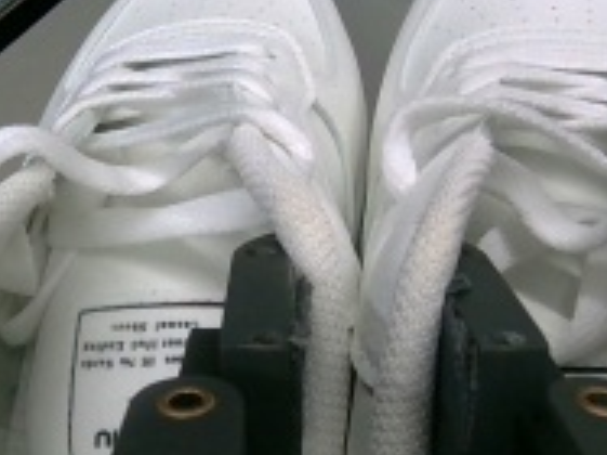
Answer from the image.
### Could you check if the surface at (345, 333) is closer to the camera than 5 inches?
yes

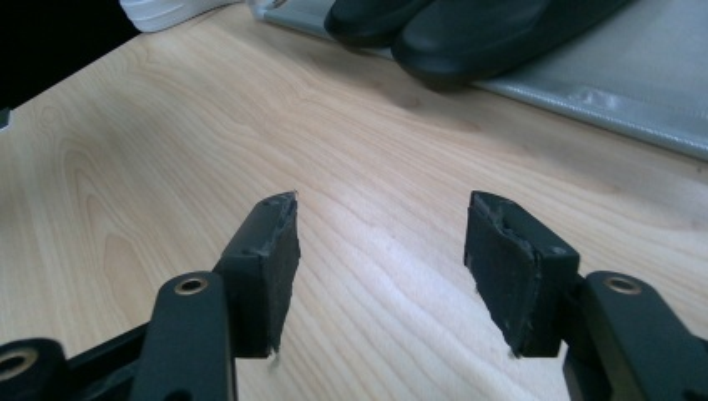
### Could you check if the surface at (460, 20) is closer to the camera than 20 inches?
yes

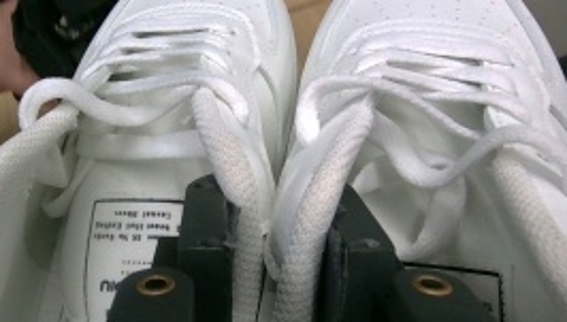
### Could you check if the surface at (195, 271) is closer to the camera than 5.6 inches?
yes

